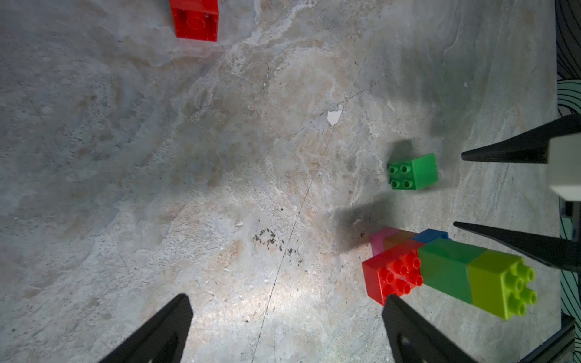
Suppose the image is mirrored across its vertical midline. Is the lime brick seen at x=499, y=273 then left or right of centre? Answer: left
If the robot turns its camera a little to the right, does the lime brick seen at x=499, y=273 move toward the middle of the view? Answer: yes
